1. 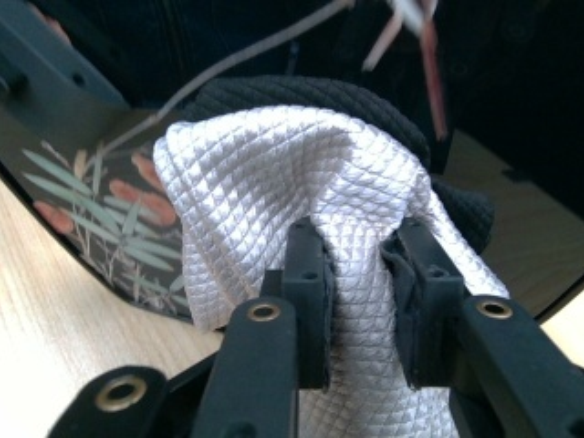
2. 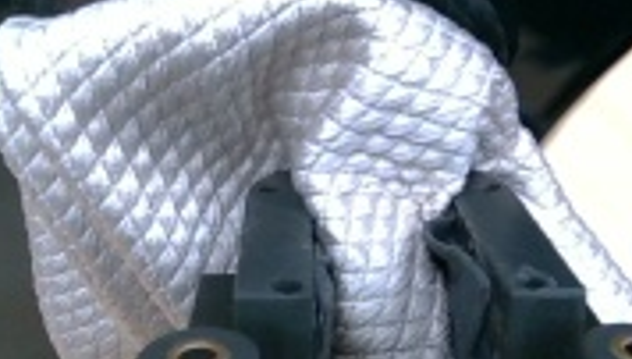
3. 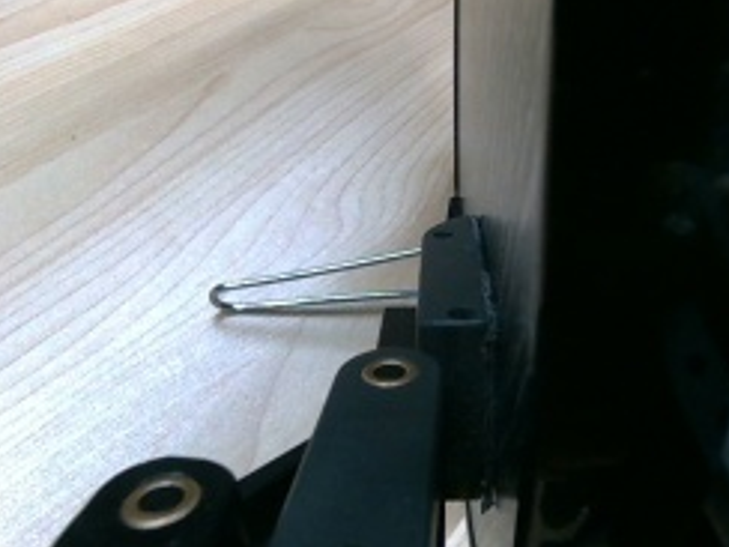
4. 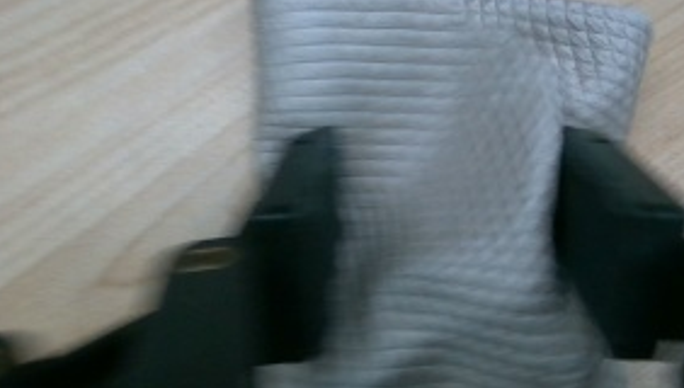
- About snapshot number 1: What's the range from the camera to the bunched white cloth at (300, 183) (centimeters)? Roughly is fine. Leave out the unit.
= 9
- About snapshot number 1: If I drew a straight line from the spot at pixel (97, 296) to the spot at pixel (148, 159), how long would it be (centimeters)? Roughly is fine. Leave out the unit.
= 11
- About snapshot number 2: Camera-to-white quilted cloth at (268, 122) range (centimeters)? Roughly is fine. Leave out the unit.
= 9
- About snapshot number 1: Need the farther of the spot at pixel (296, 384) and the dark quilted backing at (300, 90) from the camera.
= dark quilted backing at (300, 90)
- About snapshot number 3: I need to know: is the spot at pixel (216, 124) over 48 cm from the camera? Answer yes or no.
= no
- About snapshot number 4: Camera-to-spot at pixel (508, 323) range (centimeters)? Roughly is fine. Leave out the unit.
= 9
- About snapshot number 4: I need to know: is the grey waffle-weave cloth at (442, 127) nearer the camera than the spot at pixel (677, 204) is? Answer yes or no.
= no
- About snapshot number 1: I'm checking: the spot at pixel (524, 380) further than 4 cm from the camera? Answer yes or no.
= yes
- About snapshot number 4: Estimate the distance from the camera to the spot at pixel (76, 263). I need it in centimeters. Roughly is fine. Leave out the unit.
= 12
